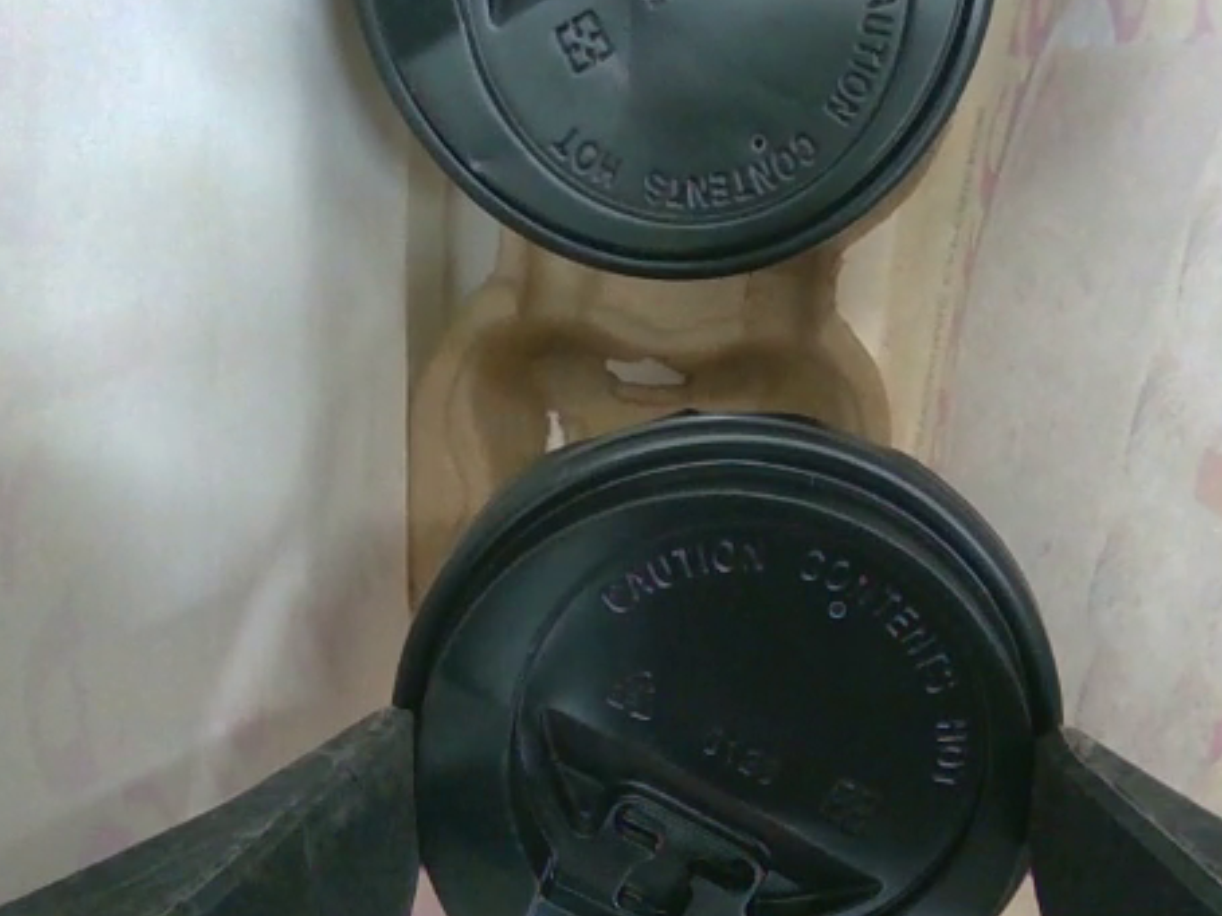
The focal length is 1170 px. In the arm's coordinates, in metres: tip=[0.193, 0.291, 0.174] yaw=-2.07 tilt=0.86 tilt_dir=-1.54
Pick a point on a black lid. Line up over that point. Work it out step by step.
Black lid: at (726, 667)
Going straight down, the gripper lands at: (725, 741)
Offset right in the image ~ -0.002 m
Offset up in the image ~ 0.012 m
Image right, in the arm's axes = (cos(yaw), sin(yaw)) = (cos(-2.07), sin(-2.07)) = (-0.479, -0.878)
Image up, in the arm's axes = (-sin(yaw), cos(yaw)) = (0.878, -0.479)
Move = offset right * image right + offset up * image up = -0.002 * (-0.479, -0.878) + 0.012 * (0.878, -0.479) = (0.011, -0.004) m
Target = tip + move = (0.193, 0.291) + (0.011, -0.004) = (0.204, 0.287) m
Distance to move = sqrt(0.011**2 + (-0.004)**2) = 0.012 m
Lined up already (within 0.02 m)? 0.012 < 0.02, so yes
